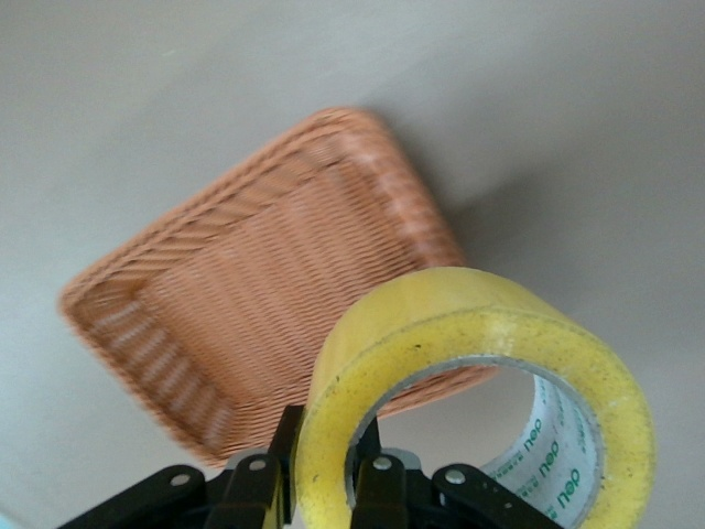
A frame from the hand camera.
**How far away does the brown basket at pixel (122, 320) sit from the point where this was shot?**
Roughly 424 mm.

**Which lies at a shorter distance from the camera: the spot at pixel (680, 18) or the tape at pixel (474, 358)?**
The tape at pixel (474, 358).

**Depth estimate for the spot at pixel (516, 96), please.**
Roughly 306 mm.

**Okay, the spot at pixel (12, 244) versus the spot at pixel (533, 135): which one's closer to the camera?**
The spot at pixel (533, 135).

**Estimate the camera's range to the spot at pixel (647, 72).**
Roughly 287 mm.

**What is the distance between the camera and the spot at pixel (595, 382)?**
Roughly 115 mm.

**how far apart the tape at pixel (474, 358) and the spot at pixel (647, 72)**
Roughly 286 mm.

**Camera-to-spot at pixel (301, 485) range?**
Roughly 127 mm.

